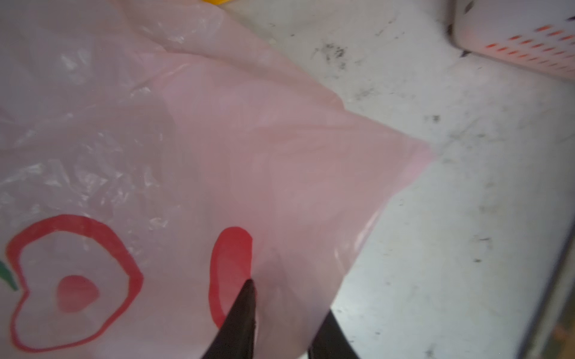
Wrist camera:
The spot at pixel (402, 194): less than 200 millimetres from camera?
Yes
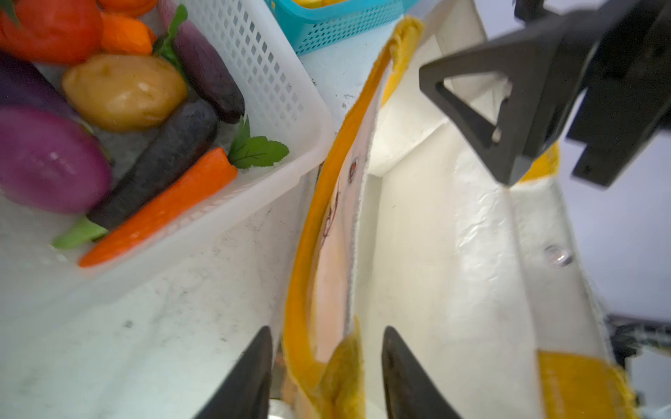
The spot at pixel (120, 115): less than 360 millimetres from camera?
Yes
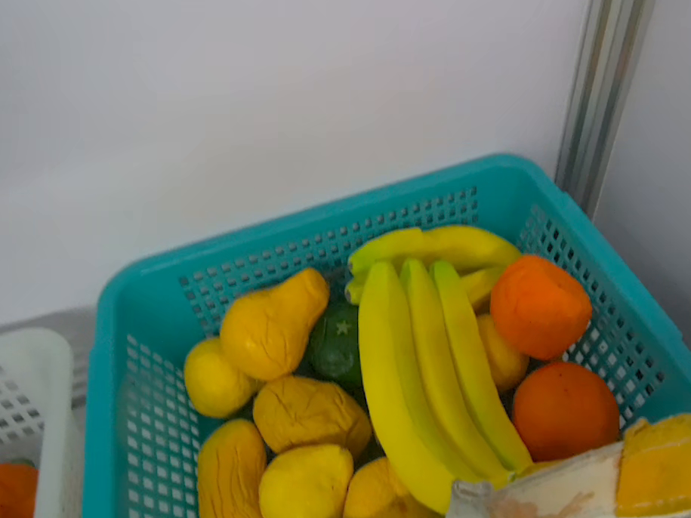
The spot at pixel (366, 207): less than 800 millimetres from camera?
Yes
